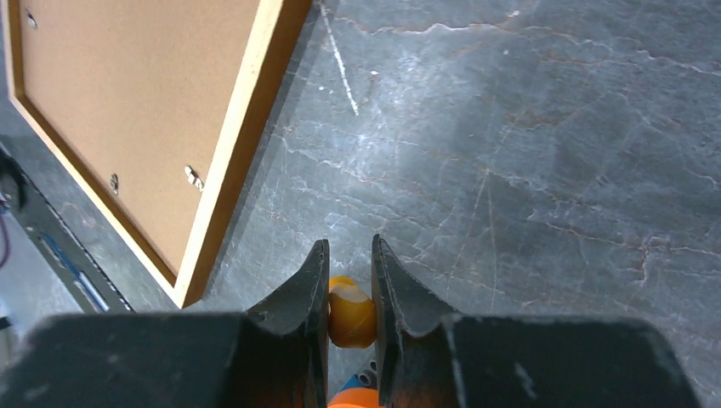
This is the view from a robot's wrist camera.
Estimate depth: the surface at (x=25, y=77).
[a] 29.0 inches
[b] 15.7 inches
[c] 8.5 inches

b

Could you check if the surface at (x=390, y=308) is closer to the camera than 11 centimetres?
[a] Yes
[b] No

a

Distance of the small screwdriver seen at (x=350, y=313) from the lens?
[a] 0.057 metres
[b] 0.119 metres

b

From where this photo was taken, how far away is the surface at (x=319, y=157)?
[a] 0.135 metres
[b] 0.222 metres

b

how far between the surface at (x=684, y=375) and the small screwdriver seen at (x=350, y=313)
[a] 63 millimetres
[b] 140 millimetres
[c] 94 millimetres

c

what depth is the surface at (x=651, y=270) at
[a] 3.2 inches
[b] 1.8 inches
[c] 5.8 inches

c

